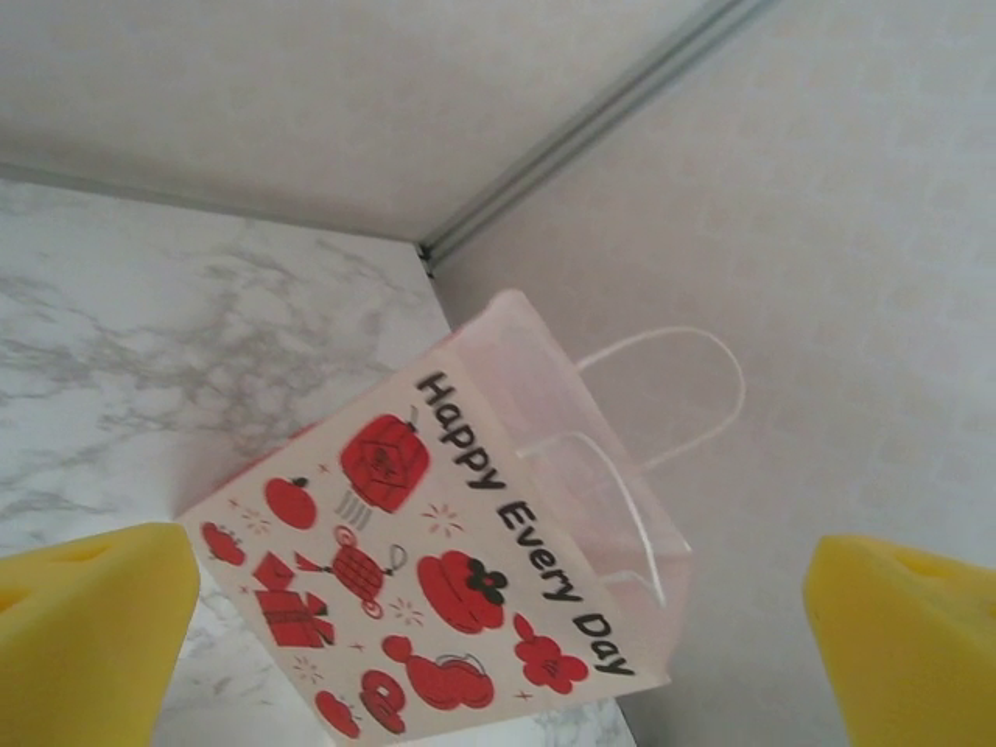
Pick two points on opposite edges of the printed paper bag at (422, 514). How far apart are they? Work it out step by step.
True size: about 20.6 cm
Endpoints: (349, 406), (553, 707)
Size in pixels = sqrt((553 - 349)^2 + (707 - 406)^2) = 364 px
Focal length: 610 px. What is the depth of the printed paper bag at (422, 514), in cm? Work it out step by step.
Distance = focal length * true size / size in pixels = 610 * 20.6 / 364 = 34.5 cm
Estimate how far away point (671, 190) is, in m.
0.70
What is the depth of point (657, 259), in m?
0.72
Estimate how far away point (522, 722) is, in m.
0.58
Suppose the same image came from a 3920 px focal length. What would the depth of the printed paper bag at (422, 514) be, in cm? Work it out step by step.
Distance = focal length * true size / size in pixels = 3920 * 20.6 / 364 = 221.8 cm
